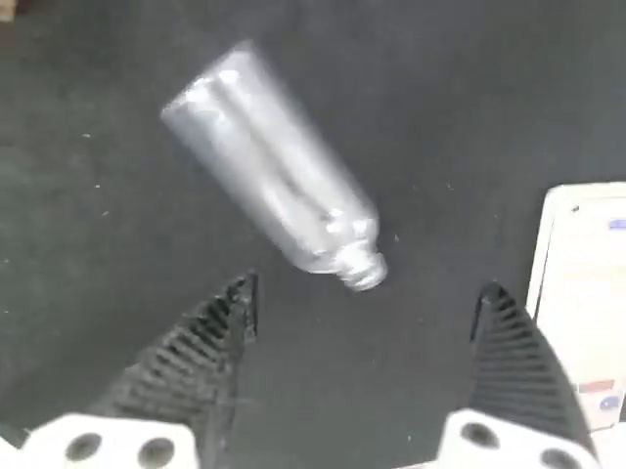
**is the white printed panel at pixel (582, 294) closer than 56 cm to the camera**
Yes

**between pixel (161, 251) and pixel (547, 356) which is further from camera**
Pixel (161, 251)

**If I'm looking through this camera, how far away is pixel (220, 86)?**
18.3 cm

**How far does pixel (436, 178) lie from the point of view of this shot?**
21.2 cm

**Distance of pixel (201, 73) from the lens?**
18.2 cm

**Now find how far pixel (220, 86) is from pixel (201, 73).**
0.9 cm

